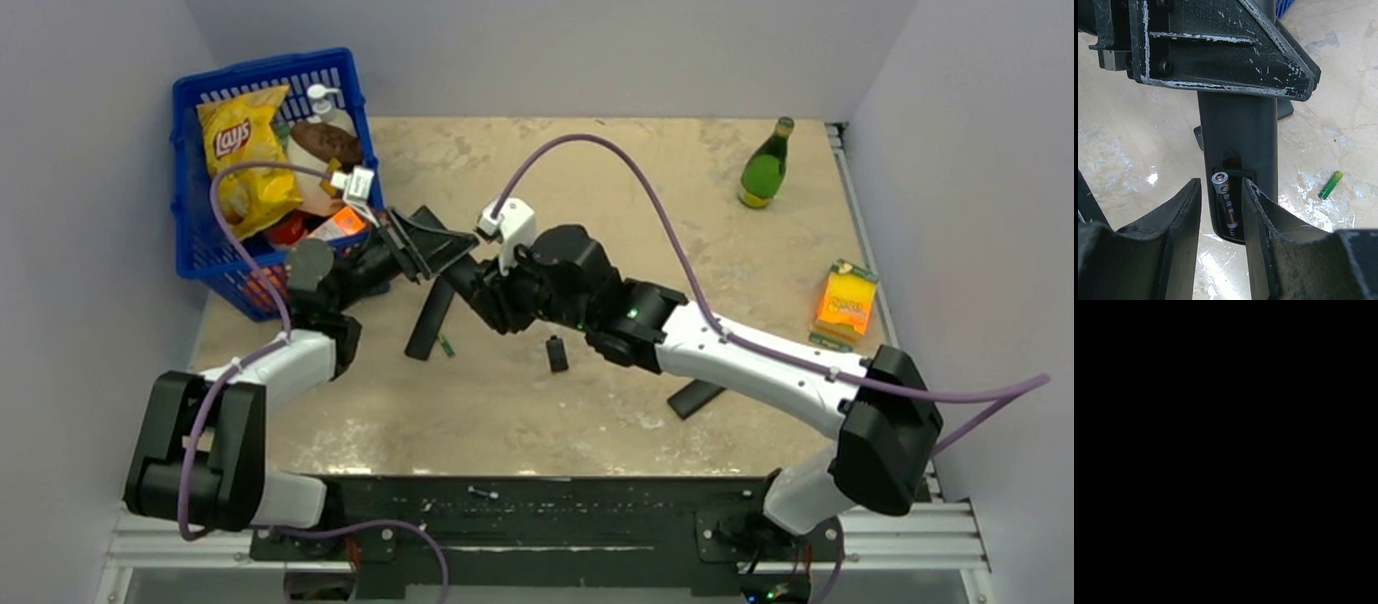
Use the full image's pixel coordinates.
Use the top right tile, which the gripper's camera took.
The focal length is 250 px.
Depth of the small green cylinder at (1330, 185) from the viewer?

32.9 centimetres.

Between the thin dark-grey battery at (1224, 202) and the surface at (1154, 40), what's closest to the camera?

The surface at (1154, 40).

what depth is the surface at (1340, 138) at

35.4 centimetres.

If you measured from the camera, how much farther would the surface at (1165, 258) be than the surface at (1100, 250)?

2.6 centimetres.

